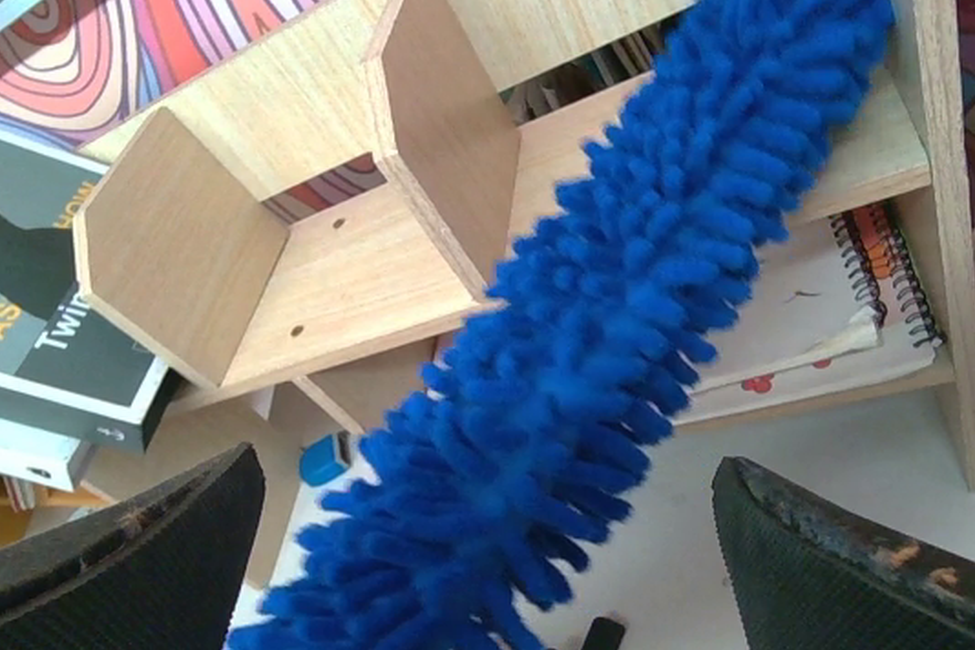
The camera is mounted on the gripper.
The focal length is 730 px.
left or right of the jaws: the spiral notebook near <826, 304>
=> right
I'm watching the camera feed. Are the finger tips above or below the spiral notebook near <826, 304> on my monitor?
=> below
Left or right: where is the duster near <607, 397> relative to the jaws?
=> right
